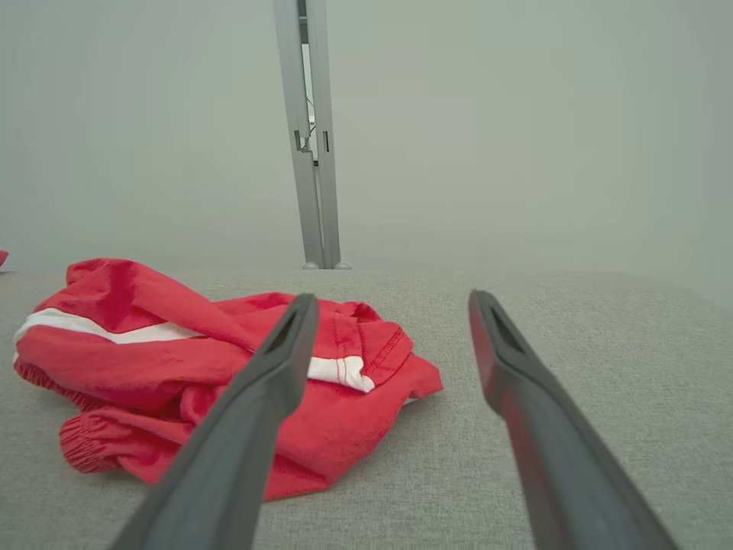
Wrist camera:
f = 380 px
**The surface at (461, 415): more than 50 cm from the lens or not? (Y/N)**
N

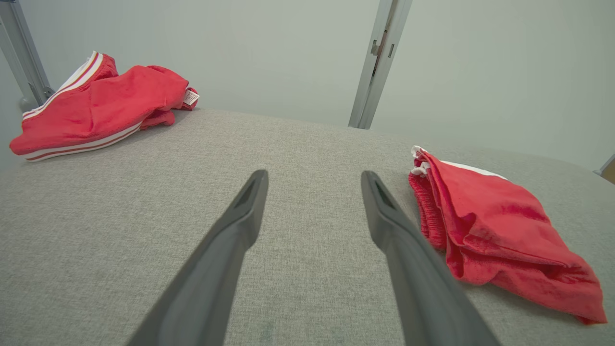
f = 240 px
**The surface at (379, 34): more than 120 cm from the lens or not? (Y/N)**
N

